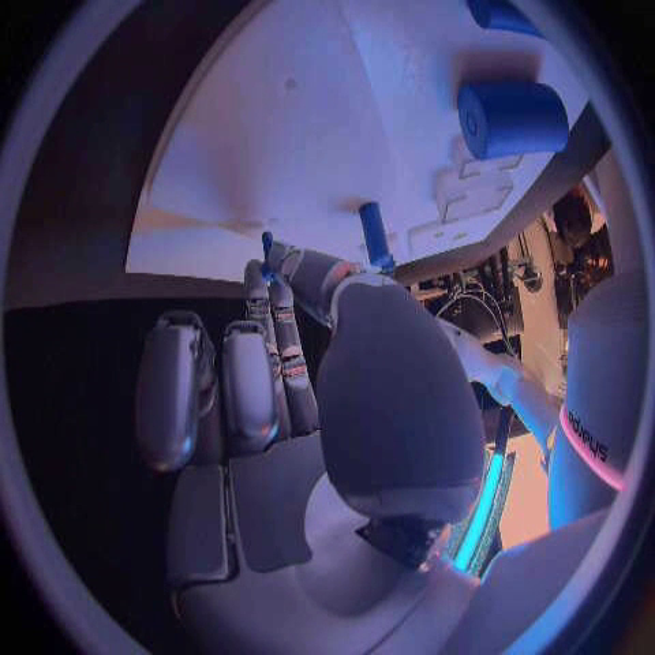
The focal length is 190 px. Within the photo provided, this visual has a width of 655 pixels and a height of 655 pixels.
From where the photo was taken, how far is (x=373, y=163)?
0.338 feet

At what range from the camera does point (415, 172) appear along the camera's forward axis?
0.112 metres

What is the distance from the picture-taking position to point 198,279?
210 millimetres

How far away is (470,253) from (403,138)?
436mm

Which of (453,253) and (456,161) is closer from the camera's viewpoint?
(456,161)

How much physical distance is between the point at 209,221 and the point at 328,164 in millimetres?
96

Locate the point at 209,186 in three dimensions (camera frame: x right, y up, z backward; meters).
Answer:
(-0.071, 0.070, -0.089)

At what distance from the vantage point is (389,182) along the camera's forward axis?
12.3cm

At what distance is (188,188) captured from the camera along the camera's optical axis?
0.084 metres

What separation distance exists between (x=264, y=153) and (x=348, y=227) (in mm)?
118

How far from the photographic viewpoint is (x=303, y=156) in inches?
3.58

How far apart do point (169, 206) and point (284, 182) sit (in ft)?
0.265

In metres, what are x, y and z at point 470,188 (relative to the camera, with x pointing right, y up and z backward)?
(0.118, 0.089, -0.105)

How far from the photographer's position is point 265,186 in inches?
4.20

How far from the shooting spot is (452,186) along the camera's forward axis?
0.111 metres

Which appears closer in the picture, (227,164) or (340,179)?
(227,164)

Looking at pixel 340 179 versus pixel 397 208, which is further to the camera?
pixel 397 208

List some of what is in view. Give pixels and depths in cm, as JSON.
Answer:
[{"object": "peg", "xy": [375, 236], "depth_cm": 12.4}]
